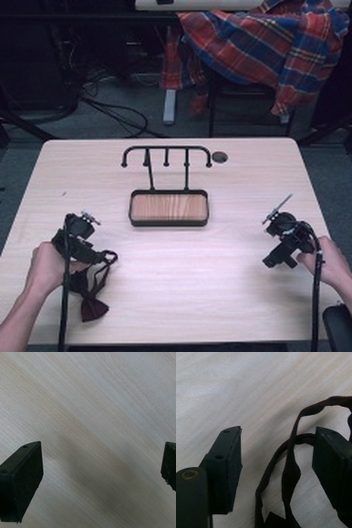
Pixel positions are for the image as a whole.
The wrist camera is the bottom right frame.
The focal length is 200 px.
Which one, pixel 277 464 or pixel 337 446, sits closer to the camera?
pixel 337 446

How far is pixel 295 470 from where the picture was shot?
0.407 feet

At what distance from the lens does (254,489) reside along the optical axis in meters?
0.128

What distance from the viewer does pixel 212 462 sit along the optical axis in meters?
0.075

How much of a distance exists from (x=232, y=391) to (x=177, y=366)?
3.9 cm

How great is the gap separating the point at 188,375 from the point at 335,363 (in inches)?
3.83

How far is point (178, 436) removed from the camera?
127mm

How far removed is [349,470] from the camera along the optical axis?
0.243ft

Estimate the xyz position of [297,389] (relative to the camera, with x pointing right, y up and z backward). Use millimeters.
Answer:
(22, 33, -131)

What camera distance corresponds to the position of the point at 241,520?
127 millimetres

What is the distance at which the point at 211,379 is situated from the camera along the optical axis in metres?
0.129

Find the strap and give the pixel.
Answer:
(291, 470)

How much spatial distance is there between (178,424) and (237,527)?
76 millimetres

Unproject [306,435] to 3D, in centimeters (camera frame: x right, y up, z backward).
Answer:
(2.8, 0.3, -12.8)

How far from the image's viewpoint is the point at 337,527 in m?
0.129

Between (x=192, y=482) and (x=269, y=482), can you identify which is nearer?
(x=192, y=482)

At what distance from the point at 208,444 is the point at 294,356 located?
81mm
